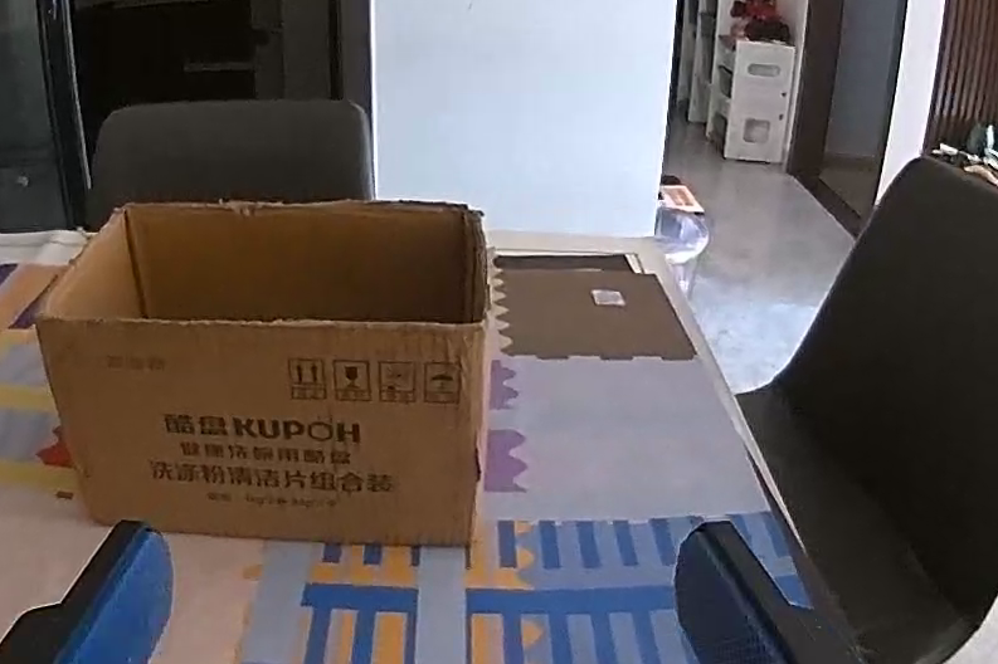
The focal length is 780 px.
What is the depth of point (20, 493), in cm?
45.6
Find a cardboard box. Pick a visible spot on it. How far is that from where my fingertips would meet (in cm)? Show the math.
Where the fingertips would meet: at (431, 528), depth ≈ 12.9 cm
Cardboard box: at (276, 406), depth ≈ 37.6 cm
Forward = object depth - fingertip depth = 37.6 - 12.9 = 24.7 cm
Right of the fingertips ≈ -7.4 cm
Down from the fingertips ≈ 0.9 cm
Straight-line distance = sqrt(forward^2 + right^2 + down^2) = sqrt(24.7^2 + (-7.4)^2 + 0.9^2) = 25.8 cm
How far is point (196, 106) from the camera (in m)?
0.933
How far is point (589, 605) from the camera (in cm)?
38.9
